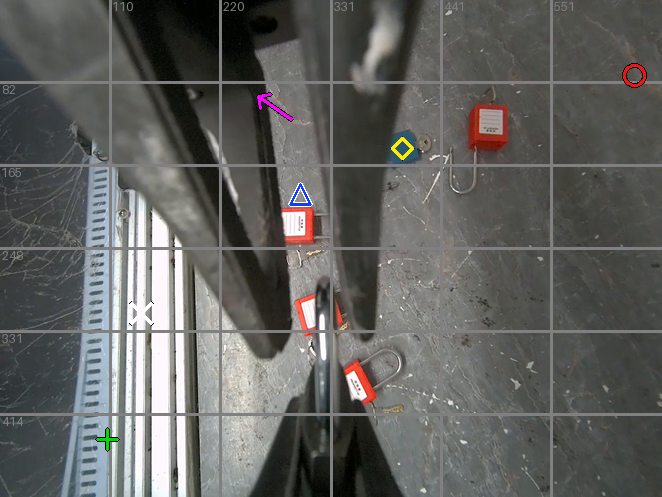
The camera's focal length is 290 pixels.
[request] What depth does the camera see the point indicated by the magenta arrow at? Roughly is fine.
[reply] 3 in.
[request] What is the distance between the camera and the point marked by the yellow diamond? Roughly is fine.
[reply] 14 in.
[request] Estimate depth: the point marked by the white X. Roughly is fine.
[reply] 13 in.
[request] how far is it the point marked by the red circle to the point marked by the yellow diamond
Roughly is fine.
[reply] 12 in.
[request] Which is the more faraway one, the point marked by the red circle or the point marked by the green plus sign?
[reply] The point marked by the red circle.
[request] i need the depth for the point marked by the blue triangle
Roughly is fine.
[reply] 14 in.
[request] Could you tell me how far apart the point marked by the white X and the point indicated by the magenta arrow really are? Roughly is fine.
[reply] 14 in.
